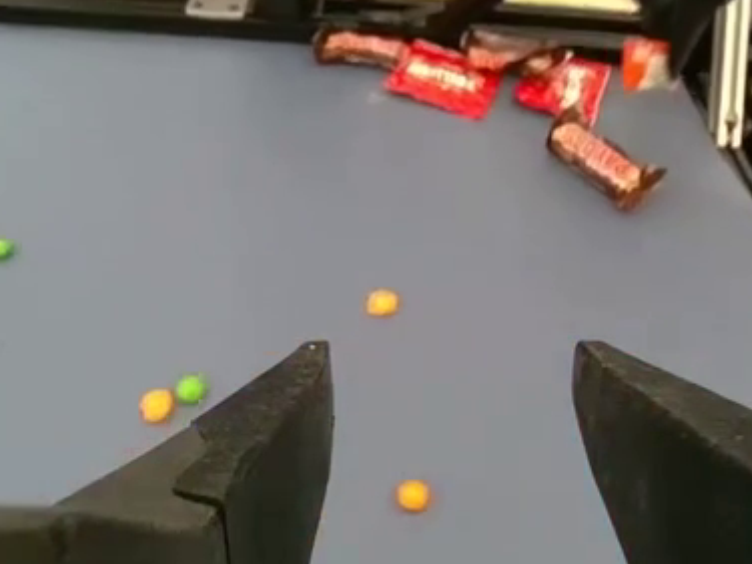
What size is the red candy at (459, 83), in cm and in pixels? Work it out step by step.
Actual size ~ 8.2 cm
Edges: (400, 64), (495, 95)
Size in pixels = sqrt((495 - 400)**2 + (95 - 64)**2) = 100 px
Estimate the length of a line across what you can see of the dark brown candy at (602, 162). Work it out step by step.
Actual size ~ 8.3 cm
Edges: (552, 130), (646, 191)
Size in pixels = sqrt((646 - 552)**2 + (191 - 130)**2) = 112 px
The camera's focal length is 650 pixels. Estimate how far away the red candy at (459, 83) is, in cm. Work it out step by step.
Distance = focal length * actual size / size in pixels = 650 * 8.2 / 100 = 53.3 cm
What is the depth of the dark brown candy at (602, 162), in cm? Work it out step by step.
Distance = focal length * actual size / size in pixels = 650 * 8.3 / 112 = 48.2 cm
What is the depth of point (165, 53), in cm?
54.1
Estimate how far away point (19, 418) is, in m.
0.317
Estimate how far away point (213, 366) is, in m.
0.346
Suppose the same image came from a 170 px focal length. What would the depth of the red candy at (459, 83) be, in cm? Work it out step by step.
Distance = focal length * actual size / size in pixels = 170 * 8.2 / 100 = 13.9 cm
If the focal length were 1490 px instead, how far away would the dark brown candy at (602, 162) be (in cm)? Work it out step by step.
Distance = focal length * actual size / size in pixels = 1490 * 8.3 / 112 = 110.4 cm
